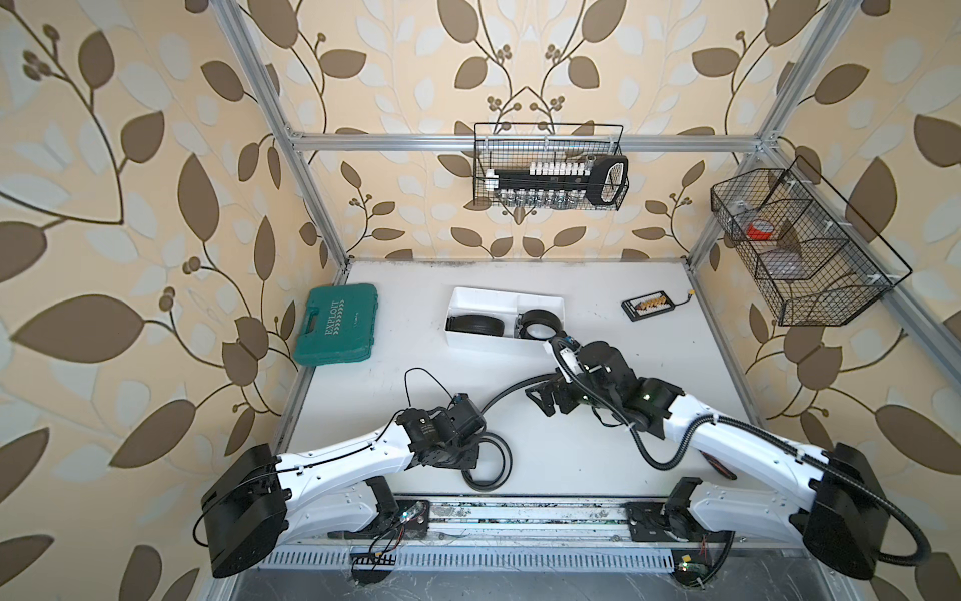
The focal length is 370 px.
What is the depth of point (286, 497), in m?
0.427
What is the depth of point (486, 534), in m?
0.743
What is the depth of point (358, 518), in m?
0.606
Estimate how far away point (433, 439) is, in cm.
58.3
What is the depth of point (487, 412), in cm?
89.1
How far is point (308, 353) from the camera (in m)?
0.953
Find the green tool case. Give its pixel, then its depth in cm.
(339, 326), 100.2 cm
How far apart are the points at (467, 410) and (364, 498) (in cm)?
22.5
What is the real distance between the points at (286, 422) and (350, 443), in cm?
55.3
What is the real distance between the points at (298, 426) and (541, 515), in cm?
60.1
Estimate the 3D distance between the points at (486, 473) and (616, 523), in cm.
28.7
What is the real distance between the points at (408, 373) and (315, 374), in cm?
38.6
